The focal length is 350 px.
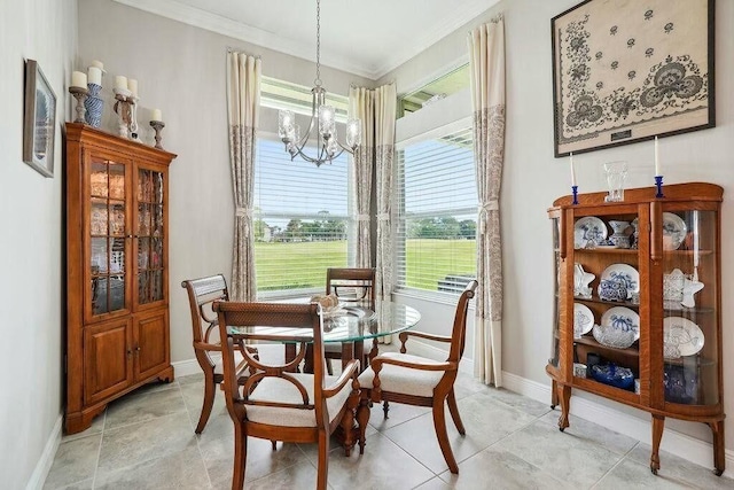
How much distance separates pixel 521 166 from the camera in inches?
115

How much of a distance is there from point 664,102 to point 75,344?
160 inches

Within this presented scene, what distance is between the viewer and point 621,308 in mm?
2193

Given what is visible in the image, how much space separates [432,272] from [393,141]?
5.46 feet

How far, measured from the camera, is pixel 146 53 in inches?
125

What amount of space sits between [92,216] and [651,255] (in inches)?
141

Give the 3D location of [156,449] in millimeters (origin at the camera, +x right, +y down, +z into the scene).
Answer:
(-1286, 1247, 2158)

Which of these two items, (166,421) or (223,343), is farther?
(166,421)

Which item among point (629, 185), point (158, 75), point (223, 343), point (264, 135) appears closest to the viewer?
point (223, 343)

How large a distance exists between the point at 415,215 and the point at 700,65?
2590 millimetres

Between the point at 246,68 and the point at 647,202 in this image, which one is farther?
the point at 246,68

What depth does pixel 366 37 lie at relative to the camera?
12.5 feet

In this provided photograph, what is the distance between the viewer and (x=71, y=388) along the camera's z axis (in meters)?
2.34

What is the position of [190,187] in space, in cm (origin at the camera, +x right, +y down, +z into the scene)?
(-168, -55, 338)

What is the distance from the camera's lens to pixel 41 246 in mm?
1958

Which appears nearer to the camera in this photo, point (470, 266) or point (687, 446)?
point (687, 446)

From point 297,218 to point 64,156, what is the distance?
2.14 m

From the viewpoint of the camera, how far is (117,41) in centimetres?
305

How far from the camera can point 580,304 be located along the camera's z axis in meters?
2.36

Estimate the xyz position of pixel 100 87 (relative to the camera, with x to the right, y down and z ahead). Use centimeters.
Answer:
(-200, -118, 265)

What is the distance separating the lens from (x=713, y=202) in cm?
189

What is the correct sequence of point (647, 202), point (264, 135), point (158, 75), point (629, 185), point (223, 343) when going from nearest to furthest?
point (223, 343), point (647, 202), point (629, 185), point (158, 75), point (264, 135)

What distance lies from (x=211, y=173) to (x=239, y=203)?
0.38m
